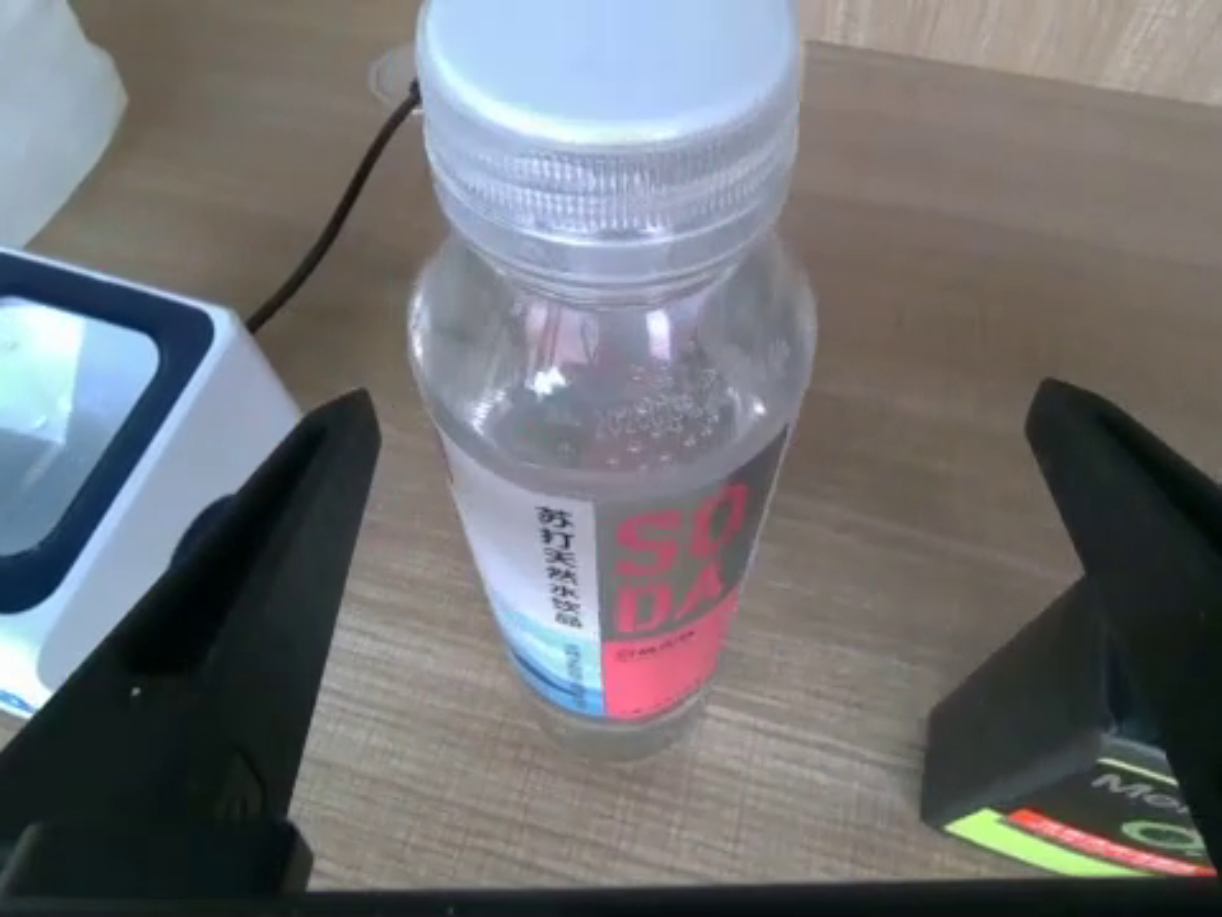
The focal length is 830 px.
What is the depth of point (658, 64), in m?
0.084
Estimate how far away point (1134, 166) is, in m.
0.359
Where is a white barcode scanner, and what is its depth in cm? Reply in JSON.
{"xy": [67, 406], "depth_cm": 22.4}
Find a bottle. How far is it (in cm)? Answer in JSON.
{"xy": [617, 322], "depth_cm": 9.8}
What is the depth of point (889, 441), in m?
0.297
